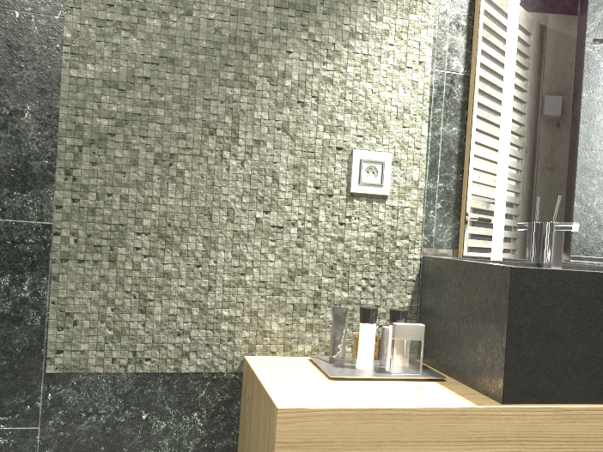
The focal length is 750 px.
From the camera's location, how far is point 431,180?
2.31 m

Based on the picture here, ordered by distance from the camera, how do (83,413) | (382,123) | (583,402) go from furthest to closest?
(382,123)
(83,413)
(583,402)

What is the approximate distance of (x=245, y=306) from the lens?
86.7 inches

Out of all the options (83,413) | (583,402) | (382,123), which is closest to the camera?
(583,402)

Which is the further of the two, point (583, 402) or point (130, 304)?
point (130, 304)

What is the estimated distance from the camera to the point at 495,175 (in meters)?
2.30

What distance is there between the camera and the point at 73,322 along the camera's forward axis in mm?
2126

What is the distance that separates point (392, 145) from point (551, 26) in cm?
65

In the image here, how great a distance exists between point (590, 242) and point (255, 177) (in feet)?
3.61

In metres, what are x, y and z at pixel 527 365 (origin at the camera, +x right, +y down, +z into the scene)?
(0.53, 0.33, 1.70)

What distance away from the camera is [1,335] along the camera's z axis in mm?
2095

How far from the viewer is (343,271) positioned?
2.25m

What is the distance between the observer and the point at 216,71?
86.2 inches

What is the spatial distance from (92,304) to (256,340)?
1.50 feet

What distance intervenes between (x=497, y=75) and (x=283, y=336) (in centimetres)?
104

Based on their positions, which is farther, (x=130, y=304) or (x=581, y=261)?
(x=581, y=261)

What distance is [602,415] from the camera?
1713 mm

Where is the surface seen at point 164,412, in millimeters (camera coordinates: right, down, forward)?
(-380, 527, 2169)

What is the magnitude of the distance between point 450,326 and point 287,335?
49 centimetres

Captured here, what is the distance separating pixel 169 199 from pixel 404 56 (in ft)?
2.69

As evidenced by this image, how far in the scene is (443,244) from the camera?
2316 mm

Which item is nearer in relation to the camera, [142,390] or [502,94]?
[142,390]

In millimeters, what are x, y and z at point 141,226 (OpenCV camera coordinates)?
(-435, 3, 2151)
